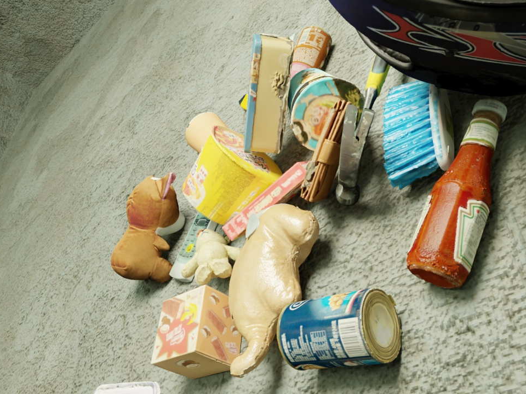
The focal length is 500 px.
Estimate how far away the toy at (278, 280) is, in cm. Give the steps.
Edge pixels: (286, 203), (240, 377)
Actual size ≈ 23.0 cm
Apparent size = √((286 − 240)² + (377 − 203)²) = 180 px
Depth = focal length × actual size / apparent size = 500 × 23.0 / 180 = 63.9 cm
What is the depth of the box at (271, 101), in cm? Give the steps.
Edge pixels: (274, 35), (262, 152)
Actual size ≈ 17.7 cm
Apparent size = √((274 − 262)² + (152 − 35)²) = 118 px
Depth = focal length × actual size / apparent size = 500 × 17.7 / 118 = 75.0 cm
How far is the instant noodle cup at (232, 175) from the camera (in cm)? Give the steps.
Edge pixels: (242, 135), (188, 202)
Actual size ≈ 13.6 cm
Apparent size = √((242 − 188)² + (202 − 135)²) = 86 px
Depth = focal length × actual size / apparent size = 500 × 13.6 / 86 = 79.1 cm
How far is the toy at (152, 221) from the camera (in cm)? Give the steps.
Edge pixels: (169, 172), (140, 280)
Actual size ≈ 20.3 cm
Apparent size = √((169 − 140)² + (280 − 172)²) = 112 px
Depth = focal length × actual size / apparent size = 500 × 20.3 / 112 = 90.6 cm
